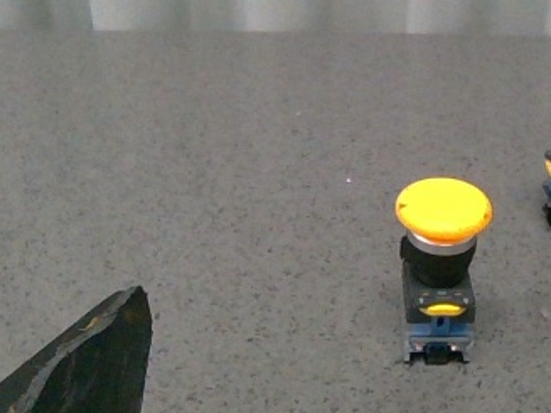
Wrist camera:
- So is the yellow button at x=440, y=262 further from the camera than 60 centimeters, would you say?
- No
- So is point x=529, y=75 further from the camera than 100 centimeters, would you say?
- No
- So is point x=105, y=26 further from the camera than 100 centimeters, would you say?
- No
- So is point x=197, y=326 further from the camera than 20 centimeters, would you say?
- Yes
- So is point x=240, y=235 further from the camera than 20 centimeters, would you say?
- Yes
